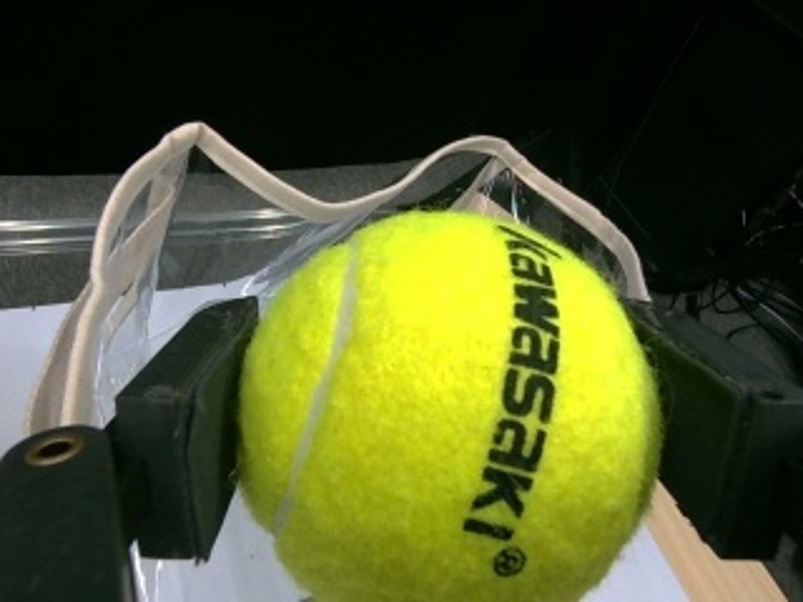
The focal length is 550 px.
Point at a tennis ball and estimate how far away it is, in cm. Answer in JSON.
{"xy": [452, 412], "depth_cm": 6.6}
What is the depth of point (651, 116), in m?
1.285
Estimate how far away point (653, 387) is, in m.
0.079
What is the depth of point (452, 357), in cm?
6.7
